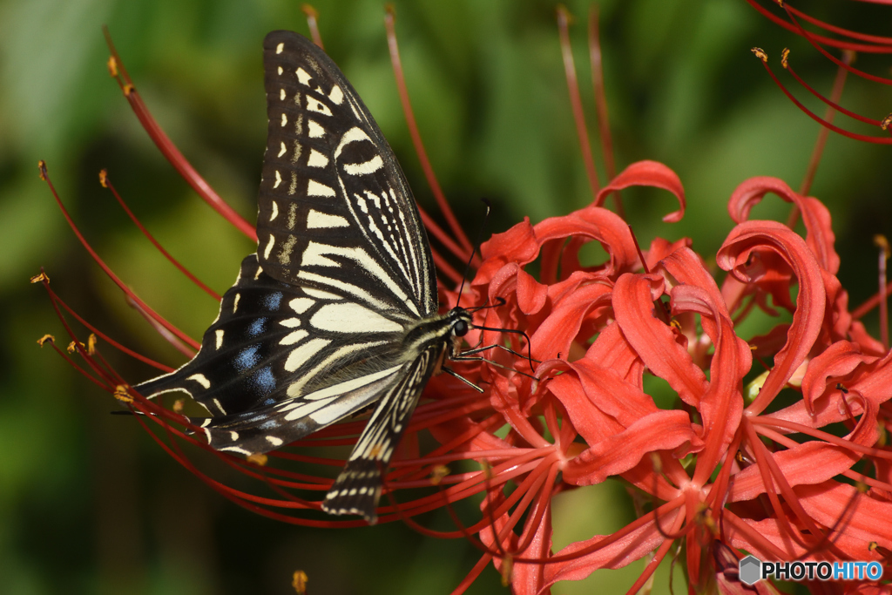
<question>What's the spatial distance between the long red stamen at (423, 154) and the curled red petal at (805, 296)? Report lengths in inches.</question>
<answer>about 2.3 inches</answer>
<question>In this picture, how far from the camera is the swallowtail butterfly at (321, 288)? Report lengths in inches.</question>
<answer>about 6.4 inches</answer>
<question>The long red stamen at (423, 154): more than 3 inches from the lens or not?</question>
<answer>yes</answer>
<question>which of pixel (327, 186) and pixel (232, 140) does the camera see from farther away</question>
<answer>pixel (232, 140)</answer>
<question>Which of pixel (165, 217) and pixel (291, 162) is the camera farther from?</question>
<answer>pixel (165, 217)</answer>
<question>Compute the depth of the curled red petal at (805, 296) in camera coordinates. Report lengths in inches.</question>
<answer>about 5.5 inches</answer>
